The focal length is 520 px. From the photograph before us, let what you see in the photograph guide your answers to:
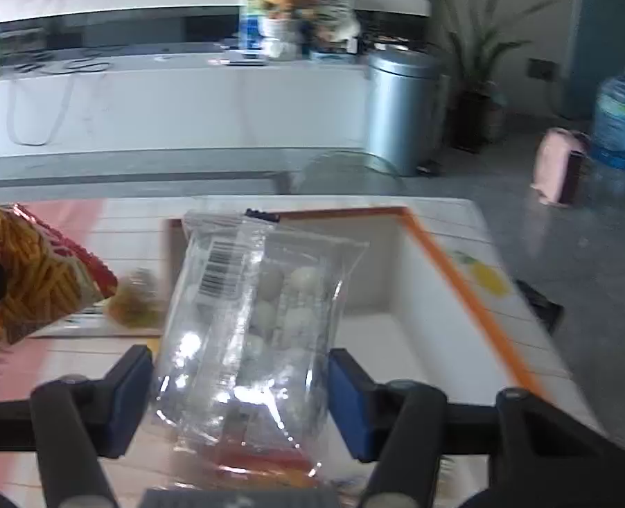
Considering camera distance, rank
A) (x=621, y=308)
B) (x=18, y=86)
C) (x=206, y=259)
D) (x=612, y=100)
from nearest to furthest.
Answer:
(x=206, y=259) → (x=621, y=308) → (x=18, y=86) → (x=612, y=100)

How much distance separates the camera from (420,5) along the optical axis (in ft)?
6.223

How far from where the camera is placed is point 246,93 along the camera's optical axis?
1.739m

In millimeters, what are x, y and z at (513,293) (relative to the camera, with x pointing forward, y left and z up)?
(605, -248, -49)

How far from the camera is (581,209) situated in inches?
66.29

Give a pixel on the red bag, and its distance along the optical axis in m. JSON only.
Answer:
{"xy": [38, 269], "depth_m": 0.181}

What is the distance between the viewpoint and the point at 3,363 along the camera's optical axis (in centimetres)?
40.1

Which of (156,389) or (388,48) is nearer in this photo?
(156,389)

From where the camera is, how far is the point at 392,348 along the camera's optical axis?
0.472m

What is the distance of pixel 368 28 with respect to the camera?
1.917 metres

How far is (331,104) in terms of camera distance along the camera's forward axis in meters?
1.821

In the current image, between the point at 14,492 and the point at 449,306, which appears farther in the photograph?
the point at 449,306

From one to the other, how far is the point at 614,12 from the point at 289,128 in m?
1.715

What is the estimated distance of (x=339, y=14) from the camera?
5.883 ft

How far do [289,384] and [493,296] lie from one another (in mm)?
500

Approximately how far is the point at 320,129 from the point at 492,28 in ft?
3.015

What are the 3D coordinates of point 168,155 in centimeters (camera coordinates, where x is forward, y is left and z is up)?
(175.0, 50.2, 34.6)

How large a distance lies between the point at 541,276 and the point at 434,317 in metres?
1.059
